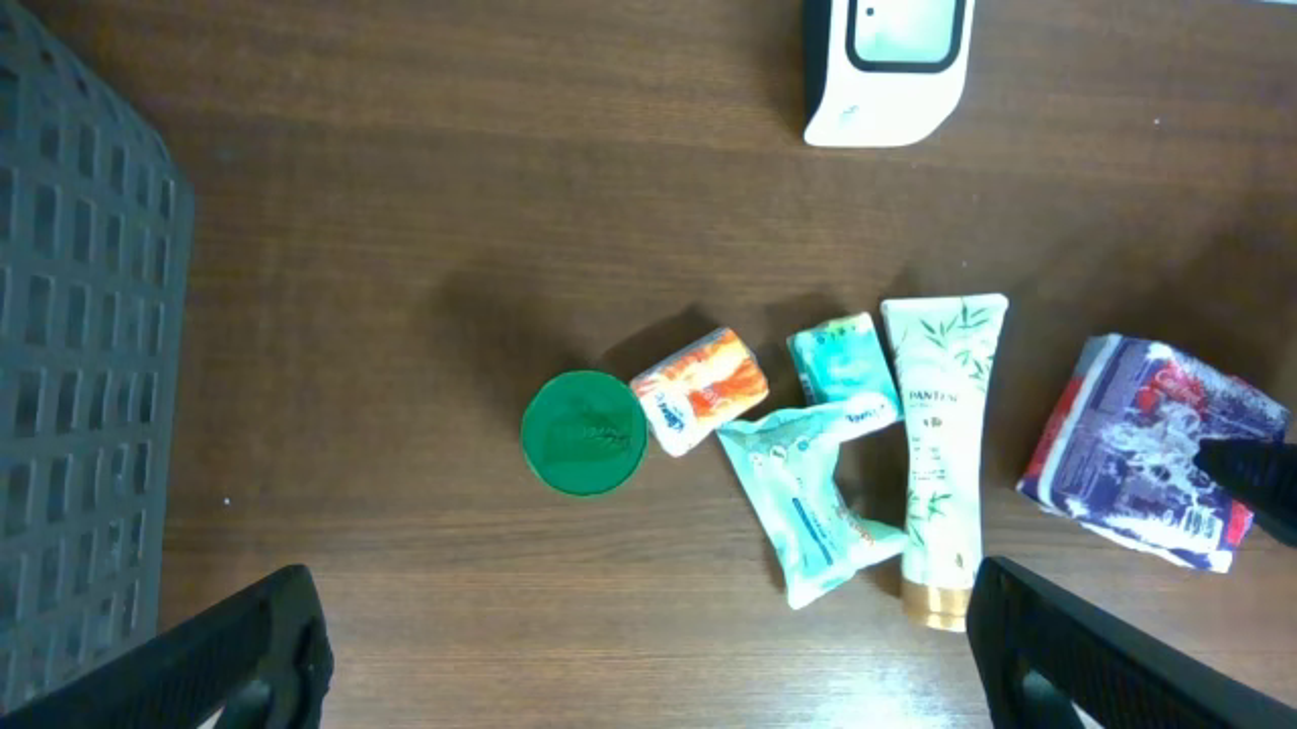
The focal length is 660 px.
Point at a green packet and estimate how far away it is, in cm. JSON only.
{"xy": [781, 448], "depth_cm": 40.2}
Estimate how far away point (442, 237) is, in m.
0.42
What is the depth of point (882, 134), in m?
0.44
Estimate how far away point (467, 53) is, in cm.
42.3
